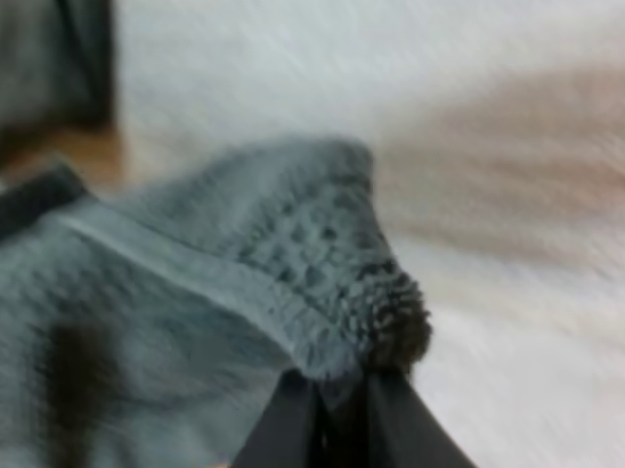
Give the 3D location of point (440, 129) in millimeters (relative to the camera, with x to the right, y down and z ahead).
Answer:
(65, -53, 355)

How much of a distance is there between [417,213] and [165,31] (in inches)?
8.60

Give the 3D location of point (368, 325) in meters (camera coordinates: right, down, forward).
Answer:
(0.009, 0.015, 0.115)

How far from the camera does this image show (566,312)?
32.5cm

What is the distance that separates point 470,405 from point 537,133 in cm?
14.0

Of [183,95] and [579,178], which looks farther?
[183,95]

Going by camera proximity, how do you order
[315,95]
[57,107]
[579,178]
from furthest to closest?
[57,107] > [315,95] > [579,178]

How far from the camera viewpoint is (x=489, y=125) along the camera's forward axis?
34.0 centimetres

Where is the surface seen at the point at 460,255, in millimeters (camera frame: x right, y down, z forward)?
(75, 11, 353)

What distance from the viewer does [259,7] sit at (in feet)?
1.37

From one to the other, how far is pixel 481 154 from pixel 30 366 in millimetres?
237

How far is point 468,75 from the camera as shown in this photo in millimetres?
345

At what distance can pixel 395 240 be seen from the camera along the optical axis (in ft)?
1.23

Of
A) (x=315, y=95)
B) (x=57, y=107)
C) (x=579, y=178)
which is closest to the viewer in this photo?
(x=579, y=178)

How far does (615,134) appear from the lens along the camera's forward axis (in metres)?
0.31

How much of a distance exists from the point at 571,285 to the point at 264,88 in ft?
0.69

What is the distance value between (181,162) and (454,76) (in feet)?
0.64

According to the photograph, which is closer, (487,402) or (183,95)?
(487,402)

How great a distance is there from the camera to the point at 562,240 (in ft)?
1.06

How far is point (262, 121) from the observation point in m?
0.42

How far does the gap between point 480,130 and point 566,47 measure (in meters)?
0.05

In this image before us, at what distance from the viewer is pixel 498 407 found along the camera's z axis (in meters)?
0.35

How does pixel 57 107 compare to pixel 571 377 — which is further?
pixel 57 107
